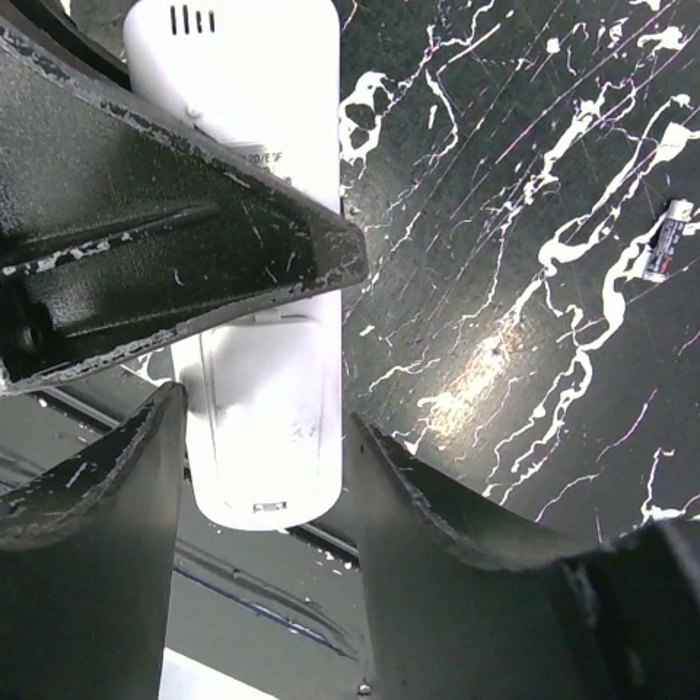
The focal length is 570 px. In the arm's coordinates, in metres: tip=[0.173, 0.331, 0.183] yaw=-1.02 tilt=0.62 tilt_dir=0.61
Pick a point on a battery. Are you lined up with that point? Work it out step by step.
Battery: at (680, 207)
Where the gripper would land if it went straight down: (268, 430)
Error right in the picture ≈ 0.203 m
Error up in the picture ≈ 0.056 m
Picture right, in the arm's axes = (cos(yaw), sin(yaw)) = (cos(-1.02), sin(-1.02)) = (0.523, -0.852)
Picture up, in the arm's axes = (-sin(yaw), cos(yaw)) = (0.852, 0.523)
Move = error right * picture right + error up * picture up = 0.203 * (0.523, -0.852) + 0.056 * (0.852, 0.523) = (0.154, -0.144) m
Goal = tip + move = (0.173, 0.331) + (0.154, -0.144) = (0.327, 0.187) m
Distance to move = sqrt(0.154^2 + (-0.144)^2) = 0.211 m
Lined up (within 0.02 m)? 0.211 >= 0.02, so no
